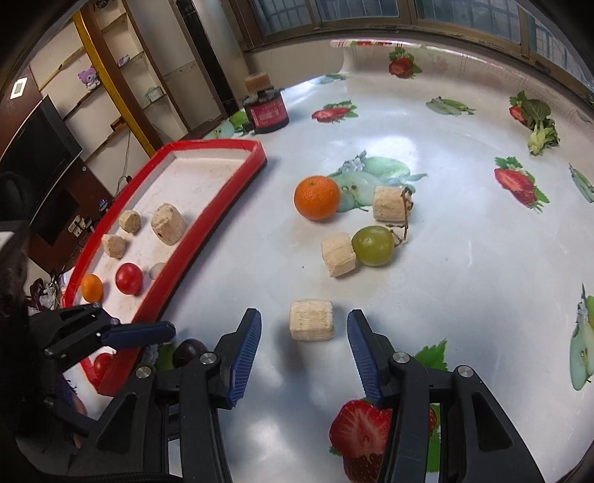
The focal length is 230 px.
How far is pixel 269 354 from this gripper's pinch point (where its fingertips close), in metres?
0.034

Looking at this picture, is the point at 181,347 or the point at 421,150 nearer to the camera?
the point at 181,347

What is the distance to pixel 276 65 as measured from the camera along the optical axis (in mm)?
1338

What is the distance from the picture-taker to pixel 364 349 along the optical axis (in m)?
0.089

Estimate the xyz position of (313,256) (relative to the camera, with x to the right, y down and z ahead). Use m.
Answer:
(0.008, 0.000, 0.166)

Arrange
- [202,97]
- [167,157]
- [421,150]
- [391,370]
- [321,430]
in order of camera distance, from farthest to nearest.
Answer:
[202,97]
[167,157]
[421,150]
[321,430]
[391,370]

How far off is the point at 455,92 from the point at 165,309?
1.815 ft

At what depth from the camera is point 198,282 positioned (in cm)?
18.0

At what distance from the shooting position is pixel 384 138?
229mm

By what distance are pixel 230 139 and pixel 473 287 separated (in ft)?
0.934

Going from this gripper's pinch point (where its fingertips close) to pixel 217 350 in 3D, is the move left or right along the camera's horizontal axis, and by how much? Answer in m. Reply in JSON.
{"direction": "left", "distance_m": 0.036}

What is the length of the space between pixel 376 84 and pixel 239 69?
5.394 ft

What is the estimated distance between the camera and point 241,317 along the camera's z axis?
0.501 feet

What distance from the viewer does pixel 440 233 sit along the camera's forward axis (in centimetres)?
14.8

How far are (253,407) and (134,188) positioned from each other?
1.101 feet

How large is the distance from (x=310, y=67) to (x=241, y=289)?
1.712 metres

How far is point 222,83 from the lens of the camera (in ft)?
4.348

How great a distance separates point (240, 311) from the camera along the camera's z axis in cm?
15.6

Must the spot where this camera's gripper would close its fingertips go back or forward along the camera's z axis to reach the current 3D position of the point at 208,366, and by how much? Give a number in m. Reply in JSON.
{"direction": "back", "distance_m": 0.057}

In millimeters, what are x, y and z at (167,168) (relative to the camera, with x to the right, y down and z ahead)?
(-218, -139, 302)

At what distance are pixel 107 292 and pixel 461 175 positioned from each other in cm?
40.8

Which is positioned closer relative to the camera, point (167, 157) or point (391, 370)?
point (391, 370)

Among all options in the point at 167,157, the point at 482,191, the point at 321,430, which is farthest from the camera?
the point at 167,157

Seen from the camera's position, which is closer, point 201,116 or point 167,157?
point 167,157

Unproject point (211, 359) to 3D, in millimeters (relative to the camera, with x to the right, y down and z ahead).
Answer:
(-35, 40, 76)

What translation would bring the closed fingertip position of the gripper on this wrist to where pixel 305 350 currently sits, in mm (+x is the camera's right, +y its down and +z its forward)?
(1, 21, 1)

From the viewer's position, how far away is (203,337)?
0.494 feet
